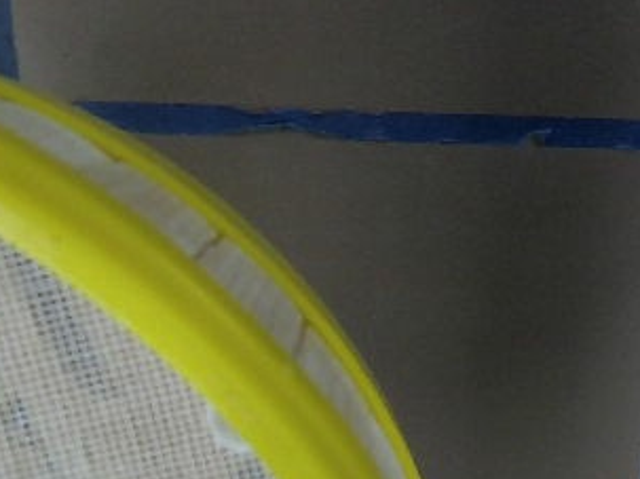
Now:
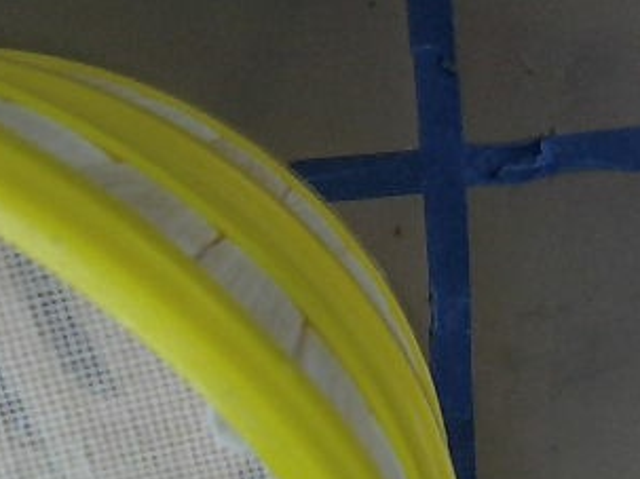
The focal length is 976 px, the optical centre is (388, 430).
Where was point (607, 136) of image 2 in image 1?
[120, 105]
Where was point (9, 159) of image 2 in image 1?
moved
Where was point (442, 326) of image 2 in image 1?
hidden
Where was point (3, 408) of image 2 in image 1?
moved
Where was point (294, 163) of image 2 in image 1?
out of view
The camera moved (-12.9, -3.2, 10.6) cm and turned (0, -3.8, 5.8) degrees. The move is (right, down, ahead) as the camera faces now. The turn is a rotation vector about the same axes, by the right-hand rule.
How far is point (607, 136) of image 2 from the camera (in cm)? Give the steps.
Match in image 1: (120, 105)
Lens distortion: small
Without the rotation = (120, 105) rotated by (0, 3.8, -5.8) degrees = (158, 135)
Shift in x = 158 - 607 = -449 px
Pixels from centre = 158 - 388 = -230 px
Depth = (focal length · move right - pixels from centre · move ahead) / shift = (976 · (-12.9) - (-230) · 10.6) / (-449) = (-12590.4 - (-2438)) / (-449) = -10152.4 / (-449) = 22.6 cm
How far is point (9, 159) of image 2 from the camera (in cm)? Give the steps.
Match in image 1: it moved, so can't triangulate
Estimated depth ≈ 10.0 cm
